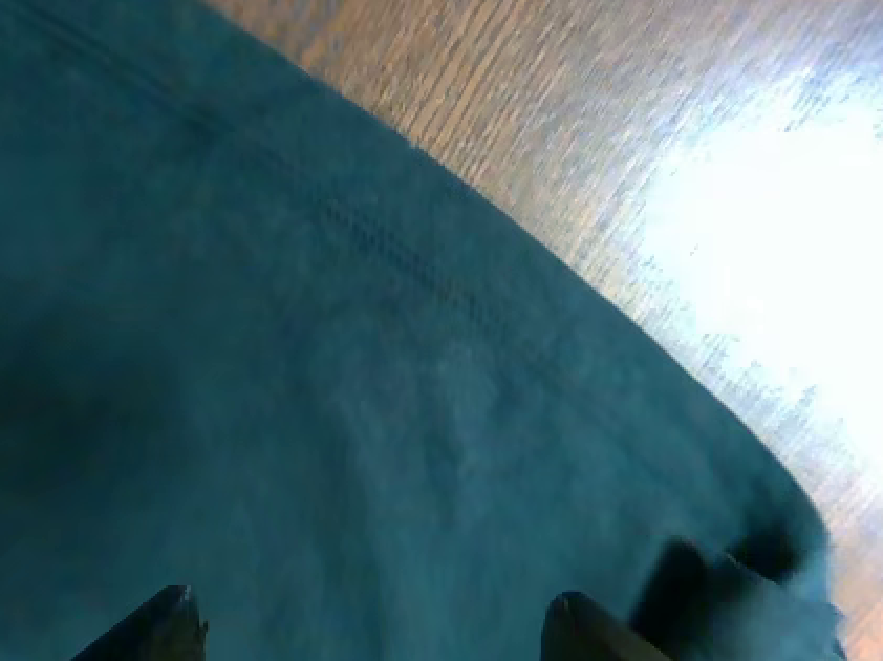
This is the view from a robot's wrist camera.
Question: Would the gripper have to move left or right to meet the fabric seen at <141, 345>? Use a full sentence.
Answer: The fabric seen at <141, 345> lies to the gripper's left.

Question: For the fabric seen at <141, 345>, give the up-or-down offset from the gripper's boresight in the wrist image. Use a full sentence.
Answer: To line the gripper up with the fabric seen at <141, 345> in its own frame, it must move 0.007 m up.

Question: Compute the depth of the fabric seen at <141, 345> in camera coordinates. Use a full sentence.
Answer: The camera depth at the fabric seen at <141, 345> is 0.171 m.

